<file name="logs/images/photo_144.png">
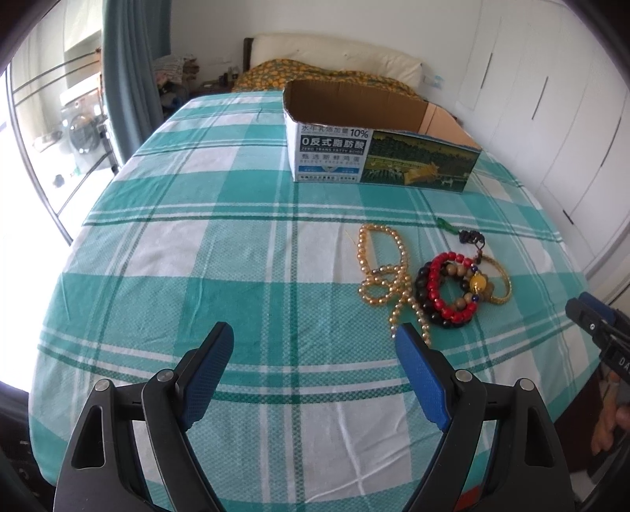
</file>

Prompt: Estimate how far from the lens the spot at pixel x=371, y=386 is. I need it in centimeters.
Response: ~15.3 centimeters

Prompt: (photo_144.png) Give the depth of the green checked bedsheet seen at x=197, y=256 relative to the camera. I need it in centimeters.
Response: ~20.7 centimeters

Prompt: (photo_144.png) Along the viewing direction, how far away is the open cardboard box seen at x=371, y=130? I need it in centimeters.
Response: ~24.0 centimeters

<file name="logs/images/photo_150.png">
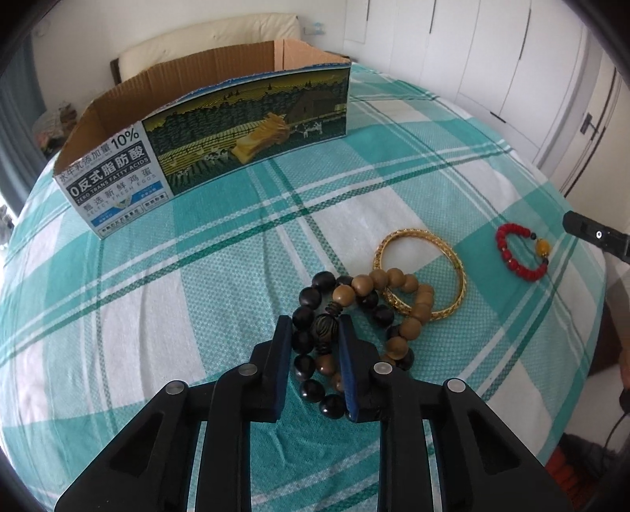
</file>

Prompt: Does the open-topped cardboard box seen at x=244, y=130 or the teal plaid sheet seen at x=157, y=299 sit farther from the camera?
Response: the open-topped cardboard box

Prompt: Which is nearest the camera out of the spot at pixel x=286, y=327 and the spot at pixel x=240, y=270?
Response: the spot at pixel x=286, y=327

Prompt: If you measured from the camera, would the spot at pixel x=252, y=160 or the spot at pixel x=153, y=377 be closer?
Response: the spot at pixel x=153, y=377

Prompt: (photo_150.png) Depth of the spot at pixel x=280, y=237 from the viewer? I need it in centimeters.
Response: ~16.1 centimeters

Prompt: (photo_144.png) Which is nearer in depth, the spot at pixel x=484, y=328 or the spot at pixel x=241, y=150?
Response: the spot at pixel x=484, y=328

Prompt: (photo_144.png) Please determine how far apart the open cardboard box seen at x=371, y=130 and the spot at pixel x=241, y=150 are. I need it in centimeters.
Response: ~20.0 centimeters

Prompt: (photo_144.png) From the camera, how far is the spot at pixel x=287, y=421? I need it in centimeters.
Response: ~13.4 centimeters

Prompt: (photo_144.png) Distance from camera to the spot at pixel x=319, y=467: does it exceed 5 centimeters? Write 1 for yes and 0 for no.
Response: 1

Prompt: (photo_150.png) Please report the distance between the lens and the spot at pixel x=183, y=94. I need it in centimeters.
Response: ~24.6 centimeters

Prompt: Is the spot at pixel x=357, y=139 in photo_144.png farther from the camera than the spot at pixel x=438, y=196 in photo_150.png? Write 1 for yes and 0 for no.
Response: 1

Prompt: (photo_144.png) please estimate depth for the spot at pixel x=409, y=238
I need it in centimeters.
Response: ~25.1 centimeters

